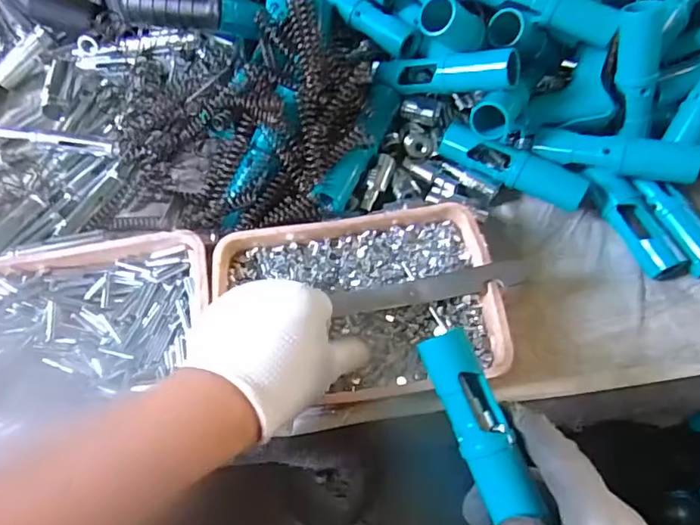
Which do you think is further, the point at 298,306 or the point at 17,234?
the point at 17,234

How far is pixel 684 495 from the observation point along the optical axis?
52.0cm

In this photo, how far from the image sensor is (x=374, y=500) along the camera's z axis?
887 mm

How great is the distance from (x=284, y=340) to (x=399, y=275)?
0.135m

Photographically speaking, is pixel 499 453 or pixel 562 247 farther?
pixel 562 247

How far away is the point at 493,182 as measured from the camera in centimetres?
44.7

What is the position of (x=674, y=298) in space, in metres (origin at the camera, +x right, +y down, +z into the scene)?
(0.254, 0.028, 0.415)

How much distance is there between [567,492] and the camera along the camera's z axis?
0.269 m

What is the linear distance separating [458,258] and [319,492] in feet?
2.097

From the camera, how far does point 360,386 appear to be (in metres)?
0.372

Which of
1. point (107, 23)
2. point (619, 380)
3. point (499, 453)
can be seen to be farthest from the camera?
point (107, 23)

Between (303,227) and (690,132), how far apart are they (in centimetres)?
33.0

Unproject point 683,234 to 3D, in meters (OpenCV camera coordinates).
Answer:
(0.259, -0.022, 0.412)

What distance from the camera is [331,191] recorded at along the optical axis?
1.361ft

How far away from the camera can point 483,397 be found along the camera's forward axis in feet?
0.976

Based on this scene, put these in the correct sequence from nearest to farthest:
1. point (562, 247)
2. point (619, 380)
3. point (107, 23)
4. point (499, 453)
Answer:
point (499, 453) → point (619, 380) → point (562, 247) → point (107, 23)

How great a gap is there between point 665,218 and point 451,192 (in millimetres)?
168

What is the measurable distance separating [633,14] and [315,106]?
25.5 centimetres

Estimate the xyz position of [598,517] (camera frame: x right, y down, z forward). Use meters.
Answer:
(0.121, 0.124, 0.259)

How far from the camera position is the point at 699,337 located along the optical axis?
400mm

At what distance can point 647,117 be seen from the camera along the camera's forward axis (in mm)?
449

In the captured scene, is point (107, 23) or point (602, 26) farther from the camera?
point (107, 23)

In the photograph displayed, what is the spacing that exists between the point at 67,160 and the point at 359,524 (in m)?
0.715
